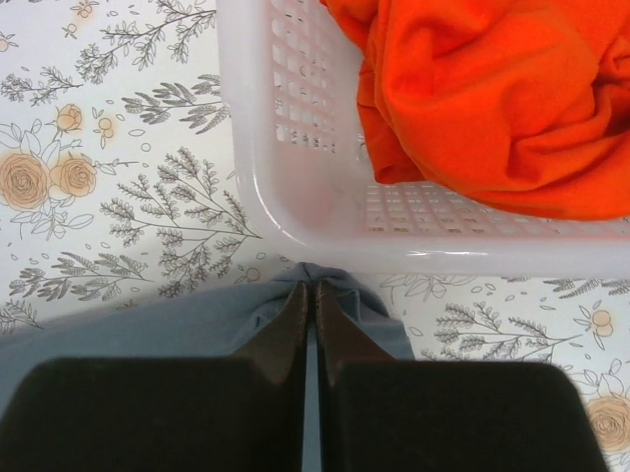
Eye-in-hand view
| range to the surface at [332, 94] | 8.6in |
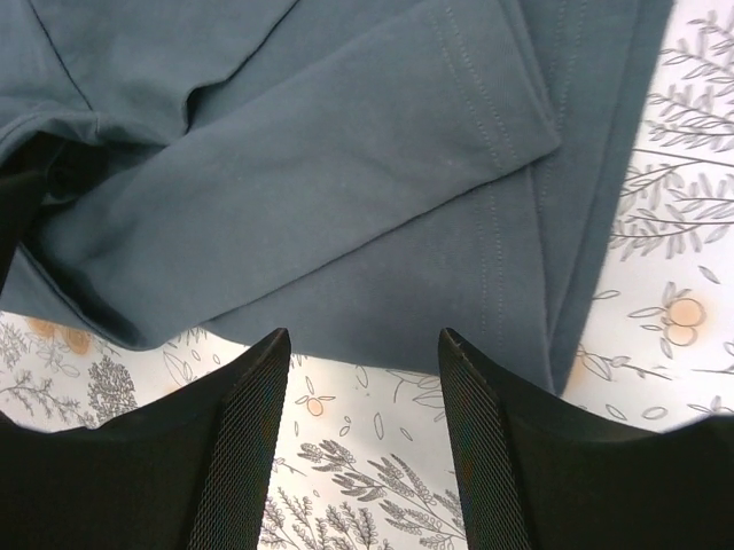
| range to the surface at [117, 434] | 2.5in |
